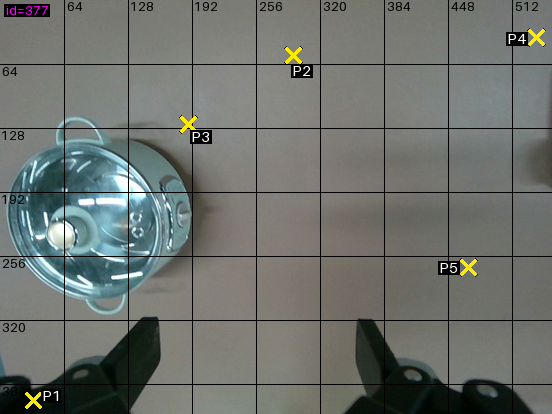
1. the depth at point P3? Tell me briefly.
That's 23.1 in.
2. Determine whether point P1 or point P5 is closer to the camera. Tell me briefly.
Pretty sure it's point P1.
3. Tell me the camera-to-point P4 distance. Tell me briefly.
Roughly 20.7 in from the viewpoint.
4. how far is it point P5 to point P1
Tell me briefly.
Approximately 26.2 in.
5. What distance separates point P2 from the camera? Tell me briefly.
It's about 21.8 in away.
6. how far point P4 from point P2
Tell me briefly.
About 15.2 in, straight-line.
